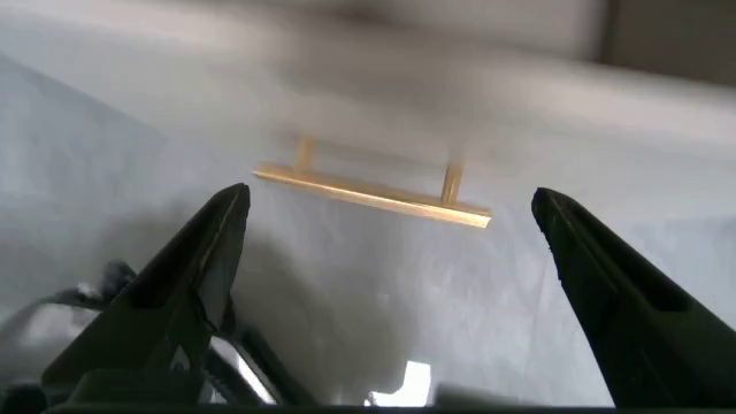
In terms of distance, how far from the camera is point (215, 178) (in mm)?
678

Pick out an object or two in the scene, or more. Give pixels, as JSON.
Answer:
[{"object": "drawer handle", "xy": [374, 197]}]
